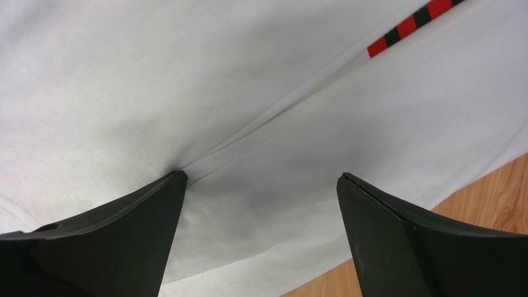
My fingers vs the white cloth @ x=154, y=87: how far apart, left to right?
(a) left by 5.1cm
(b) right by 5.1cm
(a) left by 5.1cm
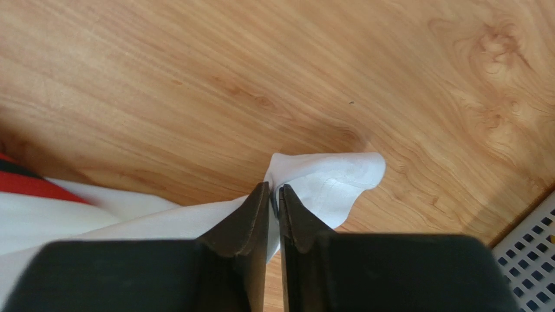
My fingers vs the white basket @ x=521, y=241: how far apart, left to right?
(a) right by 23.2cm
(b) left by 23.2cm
(a) right by 23.2cm
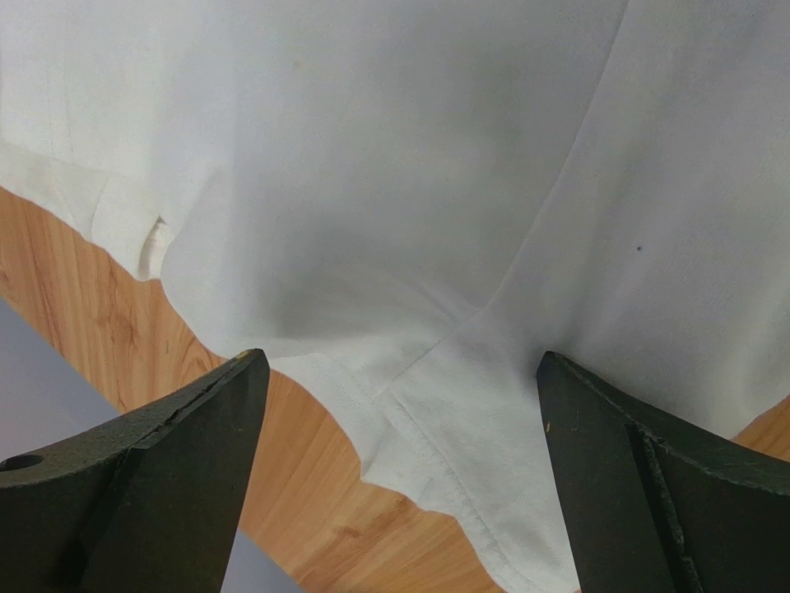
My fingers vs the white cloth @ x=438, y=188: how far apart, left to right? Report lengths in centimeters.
Right by 0.9cm.
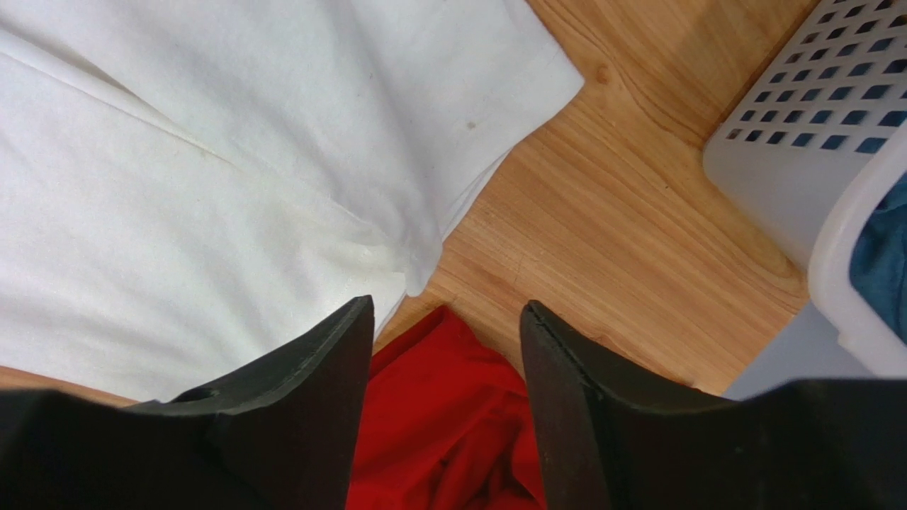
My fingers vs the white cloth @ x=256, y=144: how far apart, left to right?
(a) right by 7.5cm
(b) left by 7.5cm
(b) left by 7.5cm
